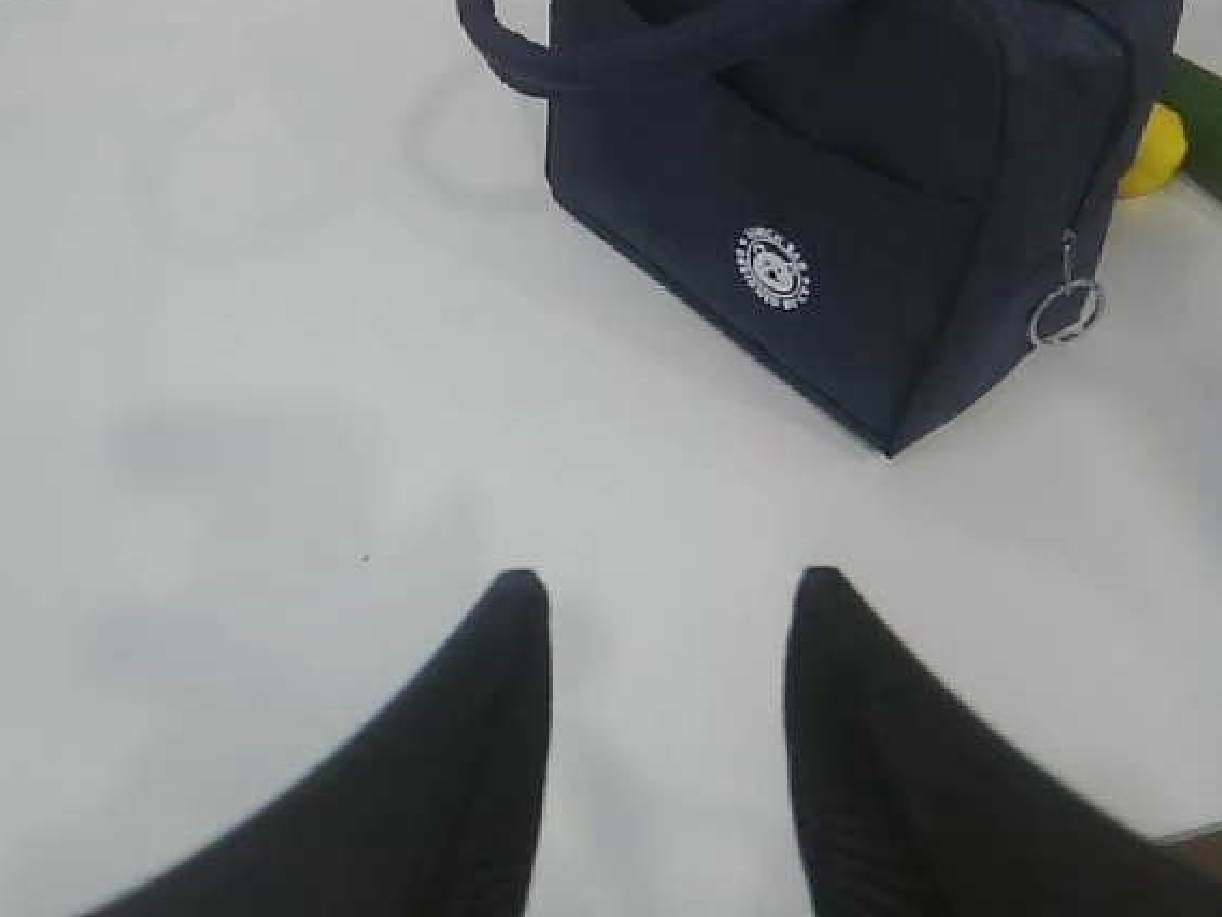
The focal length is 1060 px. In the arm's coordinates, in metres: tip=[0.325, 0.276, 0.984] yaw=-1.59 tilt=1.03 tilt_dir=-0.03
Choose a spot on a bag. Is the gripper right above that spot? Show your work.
Bag: at (865, 123)
Going straight down, the gripper lands: below the picture
Error right in the picture: about 0.062 m
Error up in the picture: about 0.208 m
Picture right, in the arm's axes = (cos(yaw), sin(yaw)) = (cos(-1.59), sin(-1.59)) = (-0.019, -1.000)
Picture up, in the arm's axes = (-sin(yaw), cos(yaw)) = (1.000, -0.019)
Move = error right * picture right + error up * picture up = 0.062 * (-0.019, -1.000) + 0.208 * (1.000, -0.019) = (0.207, -0.066) m
Goal = tip + move = (0.325, 0.276) + (0.207, -0.066) = (0.532, 0.210) m
Distance to move = sqrt(0.207^2 + (-0.066)^2) = 0.217 m
Lined up (within 0.02 m)? 0.217 >= 0.02, so no
